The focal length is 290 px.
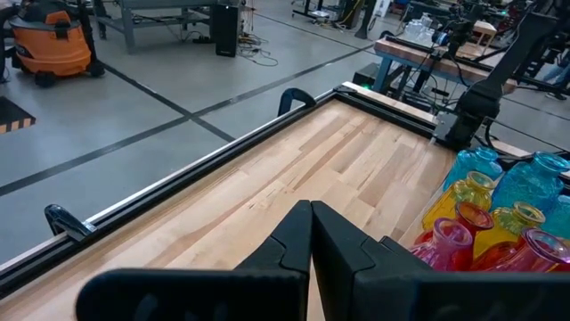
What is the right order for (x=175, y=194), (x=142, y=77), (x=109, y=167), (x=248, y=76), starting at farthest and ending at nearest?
1. (x=248, y=76)
2. (x=142, y=77)
3. (x=109, y=167)
4. (x=175, y=194)

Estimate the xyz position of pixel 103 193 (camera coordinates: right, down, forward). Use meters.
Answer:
(-0.993, 0.164, 1.551)

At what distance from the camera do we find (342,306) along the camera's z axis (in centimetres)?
6.7

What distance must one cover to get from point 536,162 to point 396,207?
223mm

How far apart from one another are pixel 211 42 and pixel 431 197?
3.897 meters

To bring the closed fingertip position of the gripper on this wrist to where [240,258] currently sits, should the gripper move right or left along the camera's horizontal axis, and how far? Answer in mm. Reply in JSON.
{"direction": "left", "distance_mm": 76}

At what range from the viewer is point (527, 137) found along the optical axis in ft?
9.576

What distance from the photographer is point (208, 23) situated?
11.680 feet

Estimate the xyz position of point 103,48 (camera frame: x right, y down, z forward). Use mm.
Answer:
(-1980, -1234, 3087)

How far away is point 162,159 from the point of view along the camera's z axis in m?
1.854

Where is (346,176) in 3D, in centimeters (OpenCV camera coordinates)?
(12.2, 2.9, 59.6)

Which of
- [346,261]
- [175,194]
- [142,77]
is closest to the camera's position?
[346,261]

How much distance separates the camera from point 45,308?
1.025 feet

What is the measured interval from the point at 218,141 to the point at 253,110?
599 millimetres

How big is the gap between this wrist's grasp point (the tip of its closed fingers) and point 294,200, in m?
0.409

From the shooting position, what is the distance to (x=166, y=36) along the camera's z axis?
12.315 ft

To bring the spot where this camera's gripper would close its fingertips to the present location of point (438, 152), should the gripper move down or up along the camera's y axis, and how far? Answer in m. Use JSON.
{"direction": "up", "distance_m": 0.045}

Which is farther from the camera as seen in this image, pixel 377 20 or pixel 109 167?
pixel 377 20

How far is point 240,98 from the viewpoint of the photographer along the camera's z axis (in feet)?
8.976

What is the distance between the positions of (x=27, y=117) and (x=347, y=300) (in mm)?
2612

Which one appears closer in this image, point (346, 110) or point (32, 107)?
point (346, 110)

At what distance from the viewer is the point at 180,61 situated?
125.25 inches

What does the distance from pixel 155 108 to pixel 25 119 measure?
2.685 ft

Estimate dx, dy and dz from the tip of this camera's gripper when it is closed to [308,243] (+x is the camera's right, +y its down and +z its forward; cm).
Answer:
(-0.5, 0.1, -3.9)

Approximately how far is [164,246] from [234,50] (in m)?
3.503

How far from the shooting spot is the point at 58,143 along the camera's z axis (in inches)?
70.96

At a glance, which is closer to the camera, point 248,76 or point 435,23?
point 435,23
